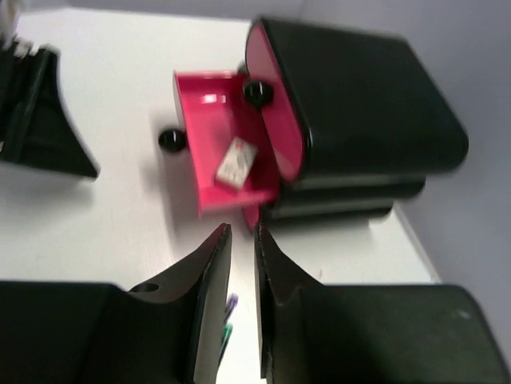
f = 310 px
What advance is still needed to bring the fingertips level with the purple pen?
Around 5.0 cm

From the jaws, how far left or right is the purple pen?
1.9 cm to the left

